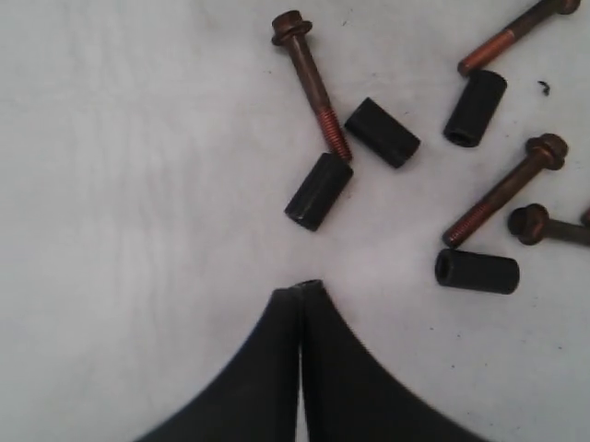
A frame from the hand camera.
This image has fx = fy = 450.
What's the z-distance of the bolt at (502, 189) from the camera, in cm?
Around 21.6 cm.
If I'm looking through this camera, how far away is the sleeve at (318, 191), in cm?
Around 20.2 cm.
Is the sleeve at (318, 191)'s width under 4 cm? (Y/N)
Y.
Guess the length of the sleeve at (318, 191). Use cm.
Around 3.5 cm.
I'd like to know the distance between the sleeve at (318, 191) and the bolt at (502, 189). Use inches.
Around 3.5 in.
